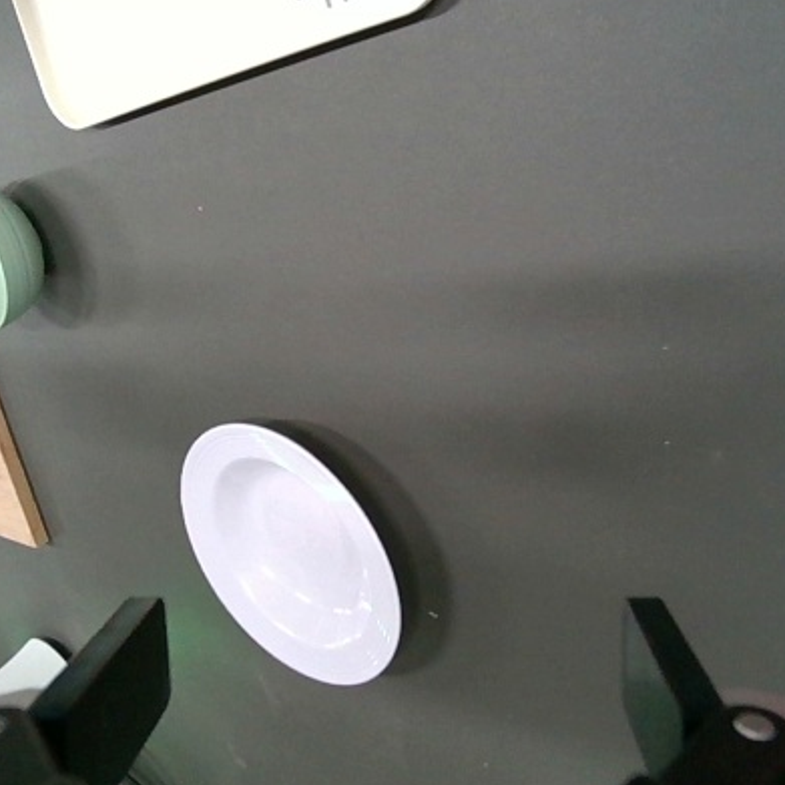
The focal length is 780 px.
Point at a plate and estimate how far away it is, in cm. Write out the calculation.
Pixel: (290, 549)
Endpoints: (208, 431), (373, 678)
Size in the image = √((373 − 208)² + (678 − 431)²) = 297 px
Actual size ≈ 21.9 cm
Distance = focal length × actual size ÷ size in the image = 780 × 21.9 ÷ 297 = 57.5 cm
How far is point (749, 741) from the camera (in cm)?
10.1
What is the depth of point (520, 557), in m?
0.49
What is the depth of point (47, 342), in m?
0.74
